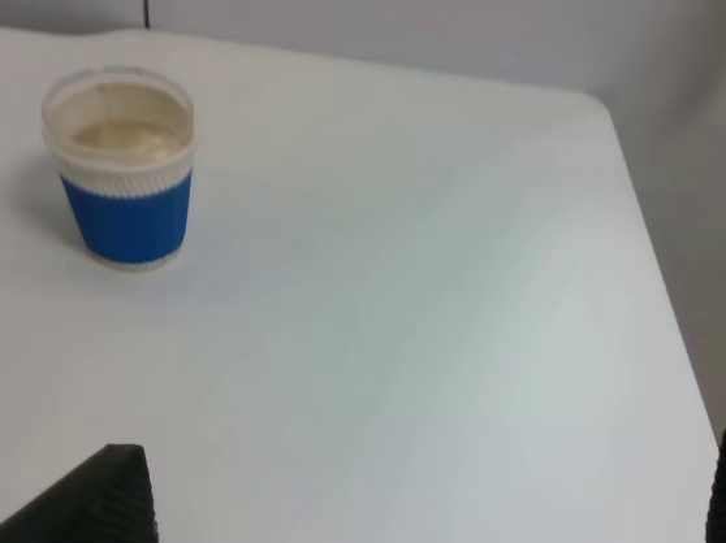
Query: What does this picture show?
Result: A cup with a blue sleeve stands near the upper left of a mostly empty white table, with dark gripper parts visible at the lower edges.
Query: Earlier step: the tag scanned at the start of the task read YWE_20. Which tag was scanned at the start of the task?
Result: The tag scanned at the start was YWE_20.
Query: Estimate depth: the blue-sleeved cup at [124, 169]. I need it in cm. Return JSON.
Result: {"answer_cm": 32.5}
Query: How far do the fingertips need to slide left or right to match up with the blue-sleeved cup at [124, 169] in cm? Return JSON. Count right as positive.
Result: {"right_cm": -11.5}
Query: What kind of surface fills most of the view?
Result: A plain white tabletop
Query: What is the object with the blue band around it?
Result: A cup
